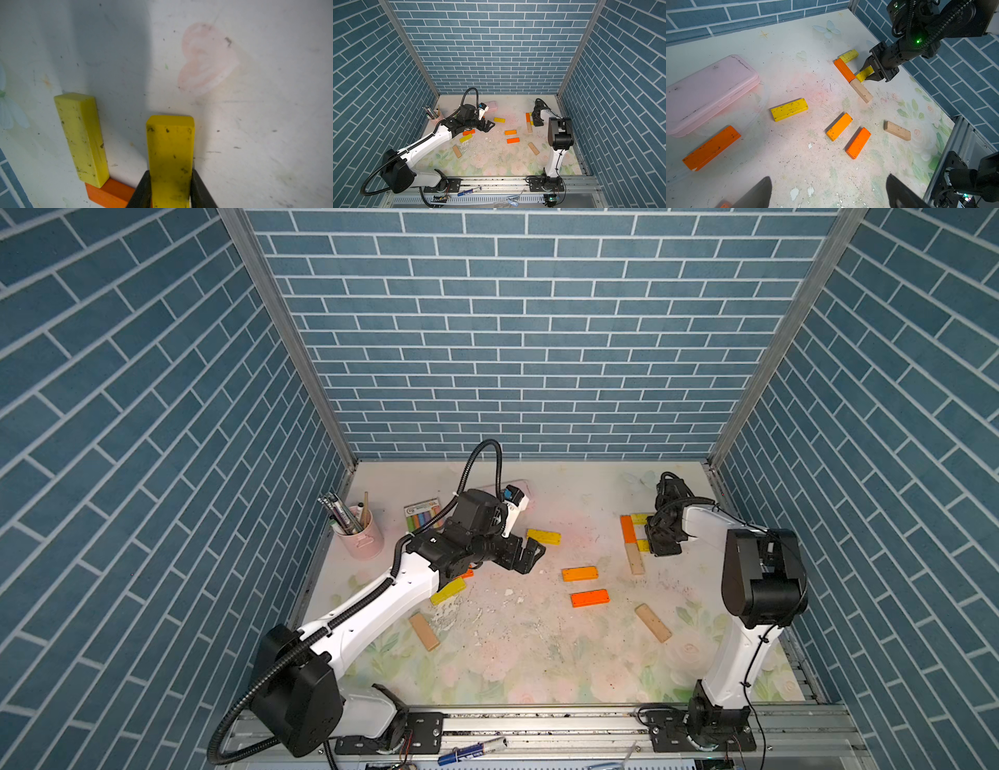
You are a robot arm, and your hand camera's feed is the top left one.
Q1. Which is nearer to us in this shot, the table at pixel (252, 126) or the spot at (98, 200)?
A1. The table at pixel (252, 126).

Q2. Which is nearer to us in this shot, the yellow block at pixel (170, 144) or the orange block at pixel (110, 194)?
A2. The yellow block.

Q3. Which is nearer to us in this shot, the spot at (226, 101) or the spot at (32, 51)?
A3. The spot at (226, 101).

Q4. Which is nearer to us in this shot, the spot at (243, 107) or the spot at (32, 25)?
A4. The spot at (243, 107).

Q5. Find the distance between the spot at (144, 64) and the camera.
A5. 77 mm.

